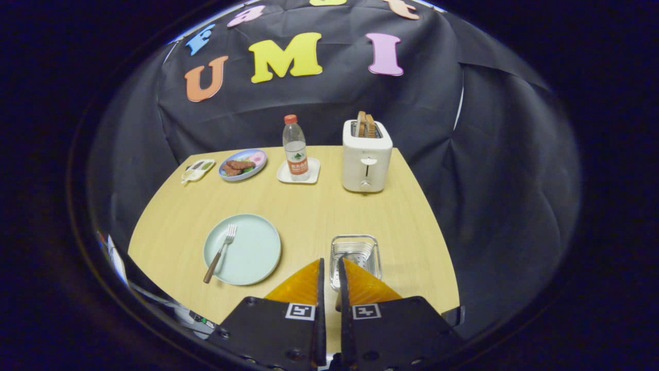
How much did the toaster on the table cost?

Can't tell from the photo

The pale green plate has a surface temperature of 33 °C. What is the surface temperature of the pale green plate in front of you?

33 °C

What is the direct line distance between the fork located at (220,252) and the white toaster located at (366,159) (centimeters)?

42.9

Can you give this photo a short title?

Breakfast table before a robot gripper

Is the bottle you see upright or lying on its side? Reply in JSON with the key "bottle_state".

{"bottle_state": "upright"}

